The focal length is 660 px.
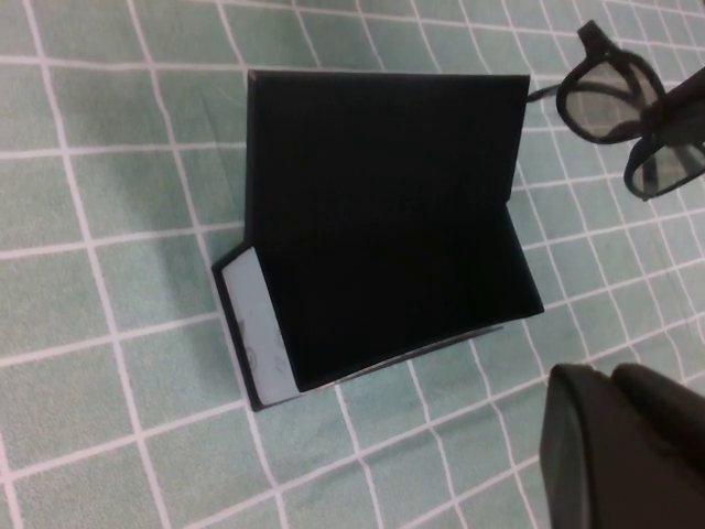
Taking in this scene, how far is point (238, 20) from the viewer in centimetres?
35.6

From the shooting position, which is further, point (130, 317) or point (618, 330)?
point (618, 330)

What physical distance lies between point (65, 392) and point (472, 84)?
223 millimetres

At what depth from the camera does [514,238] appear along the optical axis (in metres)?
0.364

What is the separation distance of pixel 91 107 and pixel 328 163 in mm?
110

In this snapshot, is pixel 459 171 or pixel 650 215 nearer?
pixel 459 171

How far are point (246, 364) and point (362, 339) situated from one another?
0.173ft

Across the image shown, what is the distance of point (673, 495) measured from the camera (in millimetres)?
69

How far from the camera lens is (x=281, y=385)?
0.274 metres

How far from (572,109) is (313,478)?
214 mm

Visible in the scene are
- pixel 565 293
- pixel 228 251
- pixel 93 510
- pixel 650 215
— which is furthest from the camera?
pixel 650 215

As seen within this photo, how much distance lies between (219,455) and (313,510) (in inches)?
1.95

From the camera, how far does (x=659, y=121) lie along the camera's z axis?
12.44 inches

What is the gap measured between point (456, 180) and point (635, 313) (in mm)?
213

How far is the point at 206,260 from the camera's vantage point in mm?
303

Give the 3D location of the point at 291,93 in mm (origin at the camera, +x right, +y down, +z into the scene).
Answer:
(-22, -70, 258)

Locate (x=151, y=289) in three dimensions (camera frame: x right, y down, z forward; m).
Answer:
(-0.084, 0.007, 0.285)

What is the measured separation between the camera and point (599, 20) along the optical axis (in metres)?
0.567

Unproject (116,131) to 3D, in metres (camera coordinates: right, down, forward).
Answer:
(-0.103, -0.064, 0.299)

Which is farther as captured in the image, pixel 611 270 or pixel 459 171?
pixel 611 270

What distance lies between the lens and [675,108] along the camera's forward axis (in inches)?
12.14

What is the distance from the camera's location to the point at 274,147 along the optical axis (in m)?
0.261

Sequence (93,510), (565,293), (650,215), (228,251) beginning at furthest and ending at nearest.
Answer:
(650,215)
(565,293)
(228,251)
(93,510)
